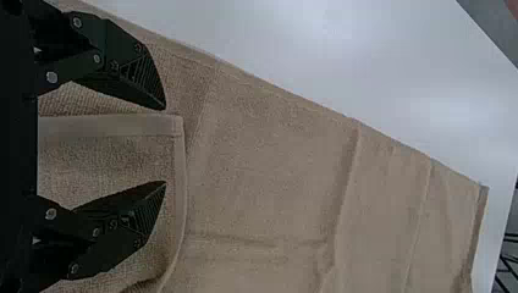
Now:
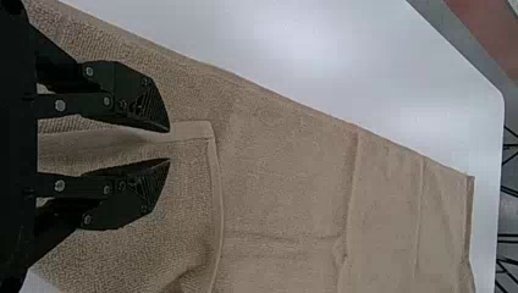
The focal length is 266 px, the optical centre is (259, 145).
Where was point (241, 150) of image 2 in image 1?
[214, 144]
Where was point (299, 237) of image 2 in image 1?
[278, 241]
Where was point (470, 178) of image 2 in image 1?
[484, 188]
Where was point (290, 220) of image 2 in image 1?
[268, 223]
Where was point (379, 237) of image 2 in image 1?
[371, 245]
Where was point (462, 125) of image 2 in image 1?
[482, 127]
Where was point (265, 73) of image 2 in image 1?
[253, 57]
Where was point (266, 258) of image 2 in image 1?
[238, 262]
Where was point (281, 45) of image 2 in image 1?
[275, 25]
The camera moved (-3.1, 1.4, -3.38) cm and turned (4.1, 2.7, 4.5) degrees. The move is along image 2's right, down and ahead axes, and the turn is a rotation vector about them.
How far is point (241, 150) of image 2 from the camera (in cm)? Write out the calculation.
Match in image 1: (214, 144)
Lens distortion: small
With the camera's turn undone = (214, 144) rotated by (-4.1, -2.7, -4.5) degrees = (202, 167)
Parallax in x = 202 - 241 = -39 px
Pixels from centre = 202 - 259 = -57 px
Depth = (focal length × move right - pixels from centre × move ahead) / parallax = (266 × (-3.1) - (-57) × (-3.38)) / (-39) = (-824.6 - 192.66) / (-39) = -1017.26 / (-39) = 26.1 cm
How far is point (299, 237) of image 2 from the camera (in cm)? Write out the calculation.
Match in image 1: (278, 241)
Lens distortion: small
With the camera's turn undone = (278, 241) rotated by (-4.1, -2.7, -4.5) degrees = (274, 261)
Parallax in x = 274 - 299 = -25 px
Pixels from centre = 274 - 259 = 15 px
Depth = (focal length × move right - pixels from centre × move ahead) / parallax = (266 × (-3.1) - 15 × (-3.38)) / (-25) = (-824.6 - (-50.7)) / (-25) = -773.9 / (-25) = 31.0 cm
